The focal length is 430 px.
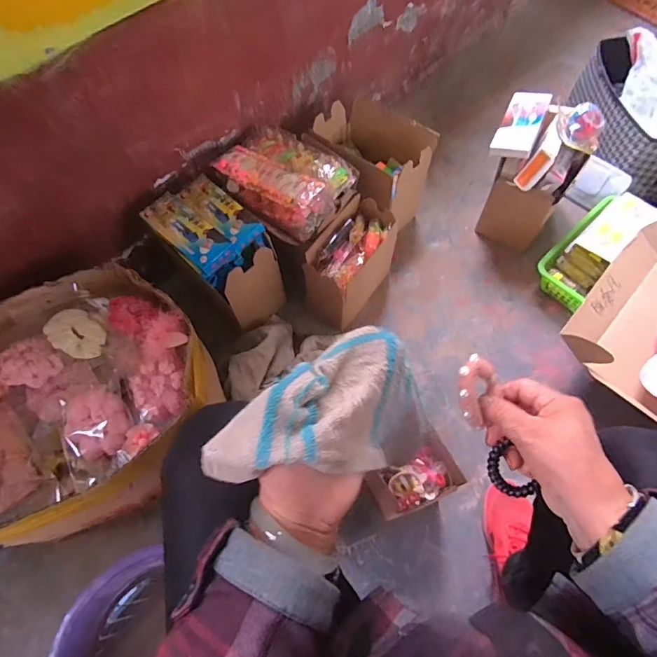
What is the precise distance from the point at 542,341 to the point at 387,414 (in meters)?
0.728

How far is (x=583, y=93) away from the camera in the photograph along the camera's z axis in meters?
1.161

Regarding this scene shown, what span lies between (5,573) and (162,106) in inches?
32.69

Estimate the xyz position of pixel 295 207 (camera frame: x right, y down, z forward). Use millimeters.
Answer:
(-59, -220, 778)

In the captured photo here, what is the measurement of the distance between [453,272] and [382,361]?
74.7 cm

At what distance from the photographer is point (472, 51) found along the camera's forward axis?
141.5 centimetres

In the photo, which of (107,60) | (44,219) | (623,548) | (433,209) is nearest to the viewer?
(623,548)

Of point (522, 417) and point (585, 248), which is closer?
point (522, 417)

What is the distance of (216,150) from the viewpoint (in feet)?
2.843

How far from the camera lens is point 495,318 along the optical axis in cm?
94.9

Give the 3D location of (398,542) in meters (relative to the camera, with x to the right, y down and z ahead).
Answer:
(0.123, 0.374, 0.748)

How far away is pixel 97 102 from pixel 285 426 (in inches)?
24.52

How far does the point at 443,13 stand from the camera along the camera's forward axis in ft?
4.103

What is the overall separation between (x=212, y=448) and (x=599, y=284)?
853mm

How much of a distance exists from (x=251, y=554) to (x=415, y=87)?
56.91 inches

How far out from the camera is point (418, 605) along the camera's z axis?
71.5 centimetres

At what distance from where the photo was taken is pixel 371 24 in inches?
40.39

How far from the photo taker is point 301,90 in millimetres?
976

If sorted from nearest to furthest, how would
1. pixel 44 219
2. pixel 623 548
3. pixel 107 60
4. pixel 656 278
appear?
pixel 623 548 → pixel 107 60 → pixel 44 219 → pixel 656 278

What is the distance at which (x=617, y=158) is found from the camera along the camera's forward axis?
105.9 centimetres

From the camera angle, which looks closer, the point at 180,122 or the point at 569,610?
the point at 569,610

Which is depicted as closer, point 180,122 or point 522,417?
point 522,417

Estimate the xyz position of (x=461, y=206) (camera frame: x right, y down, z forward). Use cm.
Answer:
(35.3, -32.5, 113.6)
